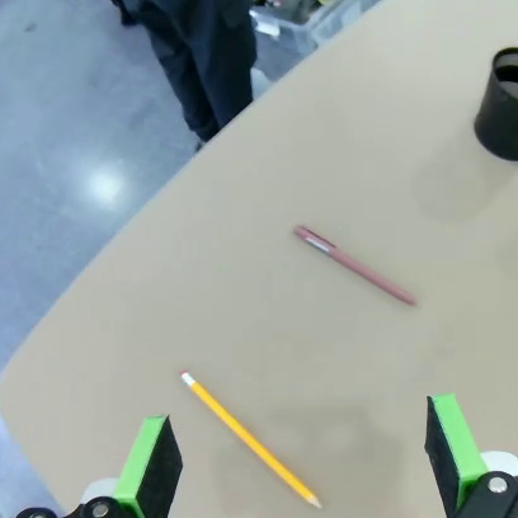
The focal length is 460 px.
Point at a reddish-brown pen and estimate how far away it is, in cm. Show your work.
Position in the image: (354, 263)
Edges: (294, 227), (415, 304)
Span in pixels = √((415 − 294)² + (304 − 227)²) = 143 px
True span ≈ 14.3 cm
Depth = focal length × true span ÷ span in pixels = 460 × 14.3 ÷ 143 = 46.0 cm
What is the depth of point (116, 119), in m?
1.742
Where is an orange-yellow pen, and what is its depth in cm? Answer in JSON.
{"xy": [249, 438], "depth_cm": 40.6}
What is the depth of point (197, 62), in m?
1.114
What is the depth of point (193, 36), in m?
1.011
